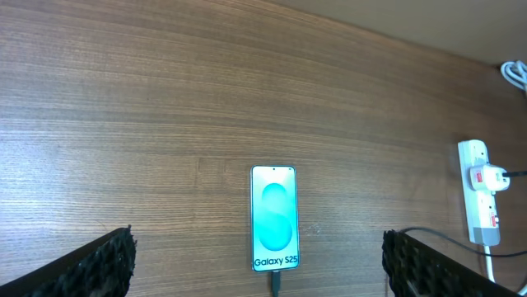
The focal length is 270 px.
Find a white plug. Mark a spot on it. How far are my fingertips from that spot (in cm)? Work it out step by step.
Where the fingertips would meet: pixel (261, 244), depth ≈ 9.5 cm
White plug: pixel (487, 178), depth ≈ 49.1 cm
Forward = object depth - fingertip depth = 49.1 - 9.5 = 39.6 cm
Right of the fingertips ≈ 41.8 cm
Down from the fingertips ≈ 2.1 cm
Distance = √(forward² + right² + down²) = √(39.6² + 41.8² + 2.1²) = 57.6 cm
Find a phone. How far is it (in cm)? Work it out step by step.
Position in the image: (273, 178)
Opposite edges: (273, 166), (276, 270)
Size in the image = √((276 - 273)² + (270 - 166)²) = 104 px
Physical size ≈ 14.5 cm
Depth = focal length · physical size / size in the image = 270 · 14.5 / 104 = 37.6 cm
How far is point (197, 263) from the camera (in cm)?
34.3
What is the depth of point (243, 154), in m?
0.394
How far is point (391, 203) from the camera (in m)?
0.470
